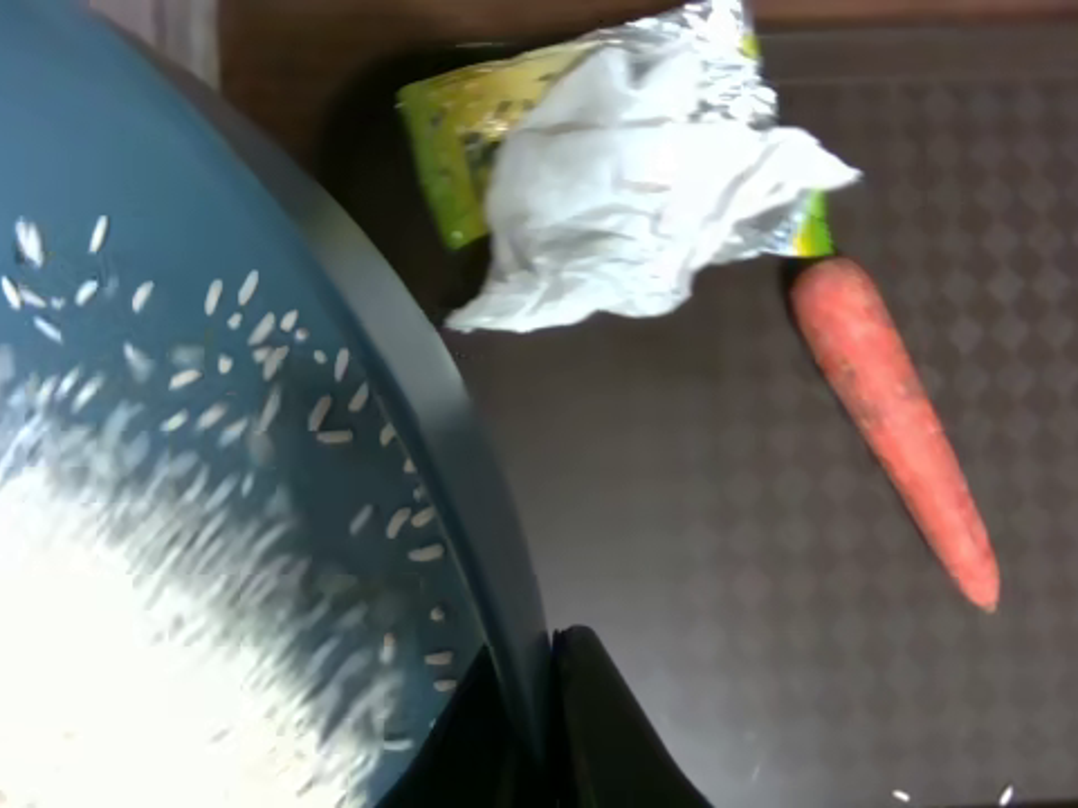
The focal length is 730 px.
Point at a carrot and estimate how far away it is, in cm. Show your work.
Position in the image: (845, 317)
Opposite edges: (816, 264), (990, 612)
Size in pixels = √((990 − 816)² + (612 − 264)²) = 389 px
True size ≈ 13.6 cm
Distance = focal length × true size ÷ size in pixels = 730 × 13.6 ÷ 389 = 25.5 cm
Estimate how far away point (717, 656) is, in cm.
25.9
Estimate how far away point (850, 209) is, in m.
0.275
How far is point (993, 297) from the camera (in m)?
0.274
